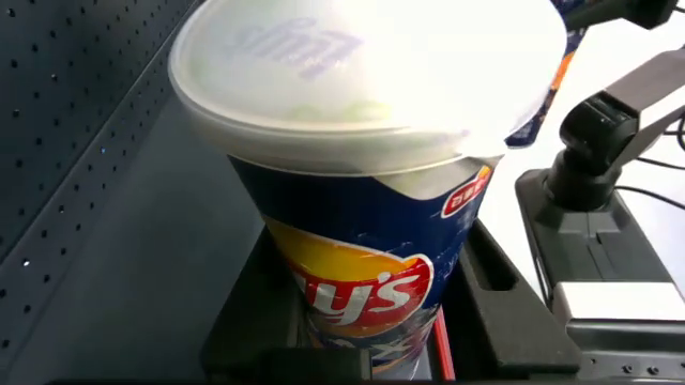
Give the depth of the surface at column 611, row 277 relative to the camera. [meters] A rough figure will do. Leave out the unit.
0.45
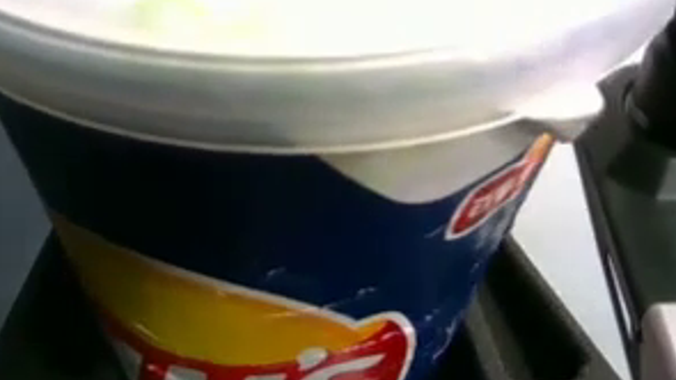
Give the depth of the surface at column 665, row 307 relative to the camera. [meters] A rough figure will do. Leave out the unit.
0.48
